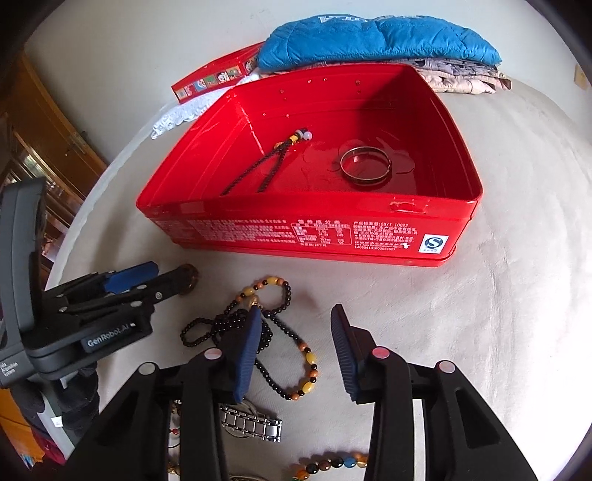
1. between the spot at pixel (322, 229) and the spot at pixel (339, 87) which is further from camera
The spot at pixel (339, 87).
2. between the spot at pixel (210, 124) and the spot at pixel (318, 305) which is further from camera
The spot at pixel (210, 124).
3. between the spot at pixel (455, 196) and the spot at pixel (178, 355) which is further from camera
The spot at pixel (178, 355).
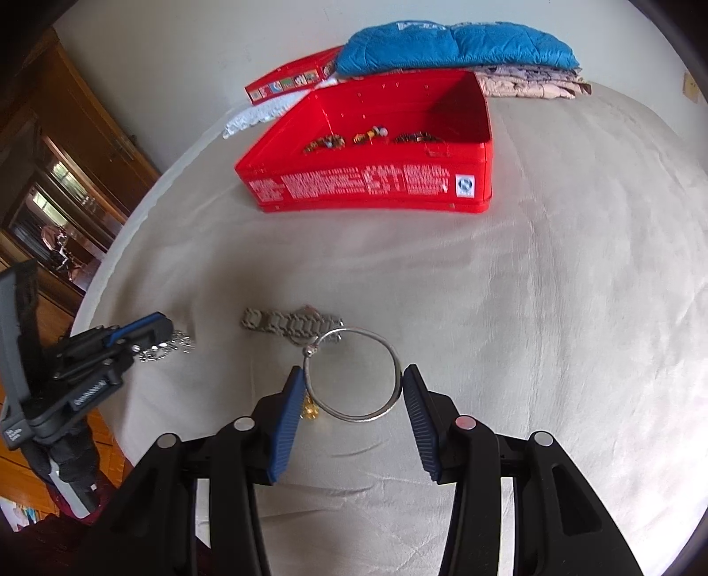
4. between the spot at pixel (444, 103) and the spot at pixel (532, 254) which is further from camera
The spot at pixel (444, 103).
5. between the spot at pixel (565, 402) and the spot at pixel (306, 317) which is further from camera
The spot at pixel (306, 317).
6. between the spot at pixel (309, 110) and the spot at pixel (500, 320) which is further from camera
The spot at pixel (309, 110).
